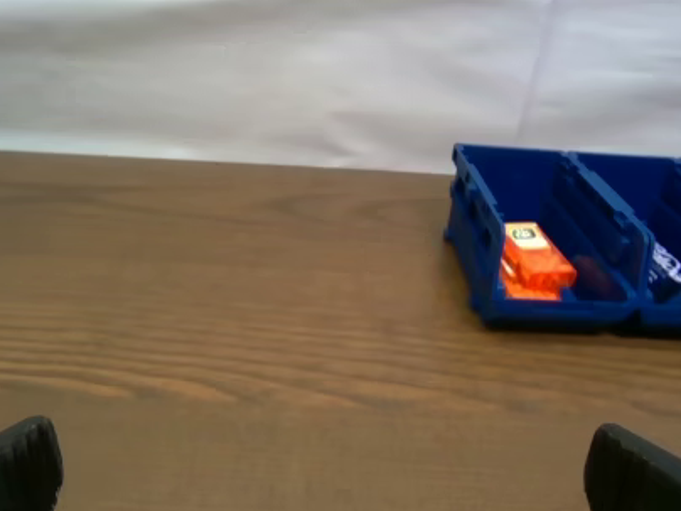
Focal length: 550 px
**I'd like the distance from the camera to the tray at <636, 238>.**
37.1 cm.

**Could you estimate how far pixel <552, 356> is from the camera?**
37.8 cm.

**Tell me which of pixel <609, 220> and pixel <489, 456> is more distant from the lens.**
Pixel <609, 220>.

